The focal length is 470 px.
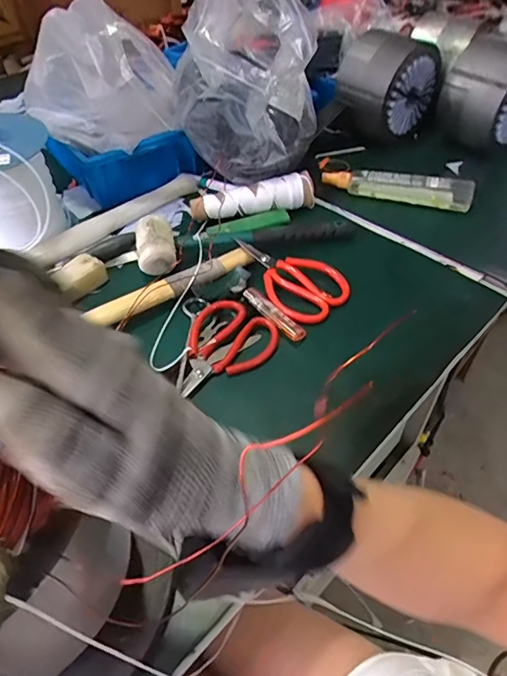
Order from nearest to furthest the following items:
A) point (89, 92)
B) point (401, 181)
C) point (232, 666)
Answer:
point (232, 666), point (89, 92), point (401, 181)

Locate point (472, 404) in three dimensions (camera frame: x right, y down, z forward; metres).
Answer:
(0.643, 0.194, 1.382)

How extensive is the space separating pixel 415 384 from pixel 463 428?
992mm

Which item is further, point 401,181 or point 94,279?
point 401,181

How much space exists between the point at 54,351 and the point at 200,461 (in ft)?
0.219

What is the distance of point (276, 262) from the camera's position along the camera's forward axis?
1.896ft

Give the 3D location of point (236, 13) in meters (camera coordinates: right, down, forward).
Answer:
(-0.021, -0.393, 0.571)

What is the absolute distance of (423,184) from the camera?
0.674 metres

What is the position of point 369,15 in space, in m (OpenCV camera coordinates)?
(0.199, -0.549, 0.802)

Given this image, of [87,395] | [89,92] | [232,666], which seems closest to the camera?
[87,395]

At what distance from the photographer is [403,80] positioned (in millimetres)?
718

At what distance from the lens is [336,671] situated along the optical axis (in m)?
0.477

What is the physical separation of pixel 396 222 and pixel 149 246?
14.23 inches

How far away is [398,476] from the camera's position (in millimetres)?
831

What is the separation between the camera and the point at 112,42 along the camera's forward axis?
0.559 meters

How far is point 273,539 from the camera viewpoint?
0.650 ft

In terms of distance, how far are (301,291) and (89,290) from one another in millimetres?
259

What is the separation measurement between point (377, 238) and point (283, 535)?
0.508 m

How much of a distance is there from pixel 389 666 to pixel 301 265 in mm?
435

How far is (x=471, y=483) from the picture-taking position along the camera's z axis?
3.902 ft

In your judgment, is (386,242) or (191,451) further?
(386,242)

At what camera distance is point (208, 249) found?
61.3cm

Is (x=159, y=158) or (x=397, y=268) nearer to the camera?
(x=397, y=268)
